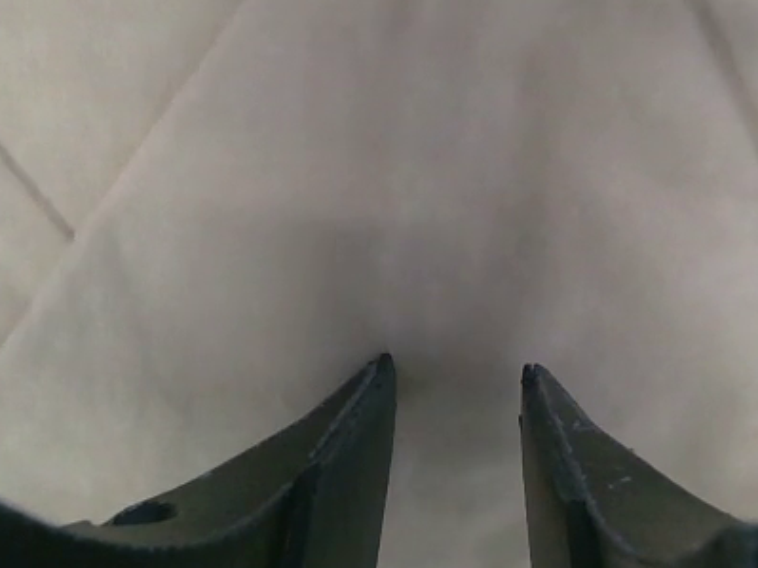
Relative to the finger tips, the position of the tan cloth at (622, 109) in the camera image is higher.
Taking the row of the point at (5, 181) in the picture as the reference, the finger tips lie below it.
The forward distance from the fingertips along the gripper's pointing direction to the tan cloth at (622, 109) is 0.05 m.
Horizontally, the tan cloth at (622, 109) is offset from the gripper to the right.
